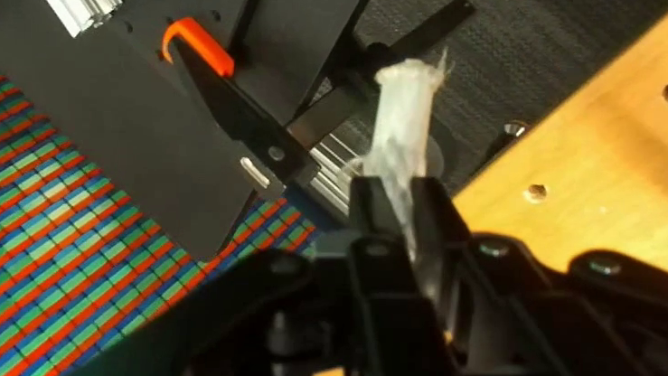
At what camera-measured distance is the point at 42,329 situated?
103.1 centimetres

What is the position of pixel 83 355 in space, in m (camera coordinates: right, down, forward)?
(-0.397, 0.265, 1.036)

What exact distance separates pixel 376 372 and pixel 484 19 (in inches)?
44.94

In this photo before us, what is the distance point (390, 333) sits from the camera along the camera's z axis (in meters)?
0.097

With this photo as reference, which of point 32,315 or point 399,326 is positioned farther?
point 32,315

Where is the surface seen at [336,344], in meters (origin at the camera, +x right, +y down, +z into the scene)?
(0.000, 0.029, 0.126)

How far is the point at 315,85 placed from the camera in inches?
13.38

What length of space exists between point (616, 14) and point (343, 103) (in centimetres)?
81.9

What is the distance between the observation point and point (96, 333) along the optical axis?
106.0 cm

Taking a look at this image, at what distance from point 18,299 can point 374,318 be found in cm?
108.4

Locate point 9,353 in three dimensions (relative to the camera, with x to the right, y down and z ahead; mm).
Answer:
(-498, 255, 996)

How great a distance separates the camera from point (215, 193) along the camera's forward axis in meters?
0.427

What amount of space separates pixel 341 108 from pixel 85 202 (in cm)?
91.8

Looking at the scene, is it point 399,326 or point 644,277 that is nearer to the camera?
point 399,326

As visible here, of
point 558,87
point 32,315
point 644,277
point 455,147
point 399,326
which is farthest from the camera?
point 455,147

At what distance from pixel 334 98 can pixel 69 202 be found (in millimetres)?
924

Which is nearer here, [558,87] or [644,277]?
[644,277]

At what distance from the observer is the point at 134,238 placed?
1173mm

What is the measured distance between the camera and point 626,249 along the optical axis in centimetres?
33.2

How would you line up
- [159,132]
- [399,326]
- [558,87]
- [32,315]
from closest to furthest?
1. [399,326]
2. [159,132]
3. [32,315]
4. [558,87]

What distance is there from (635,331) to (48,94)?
0.475m

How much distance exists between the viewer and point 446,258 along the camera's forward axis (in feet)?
0.447

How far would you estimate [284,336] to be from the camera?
0.391ft
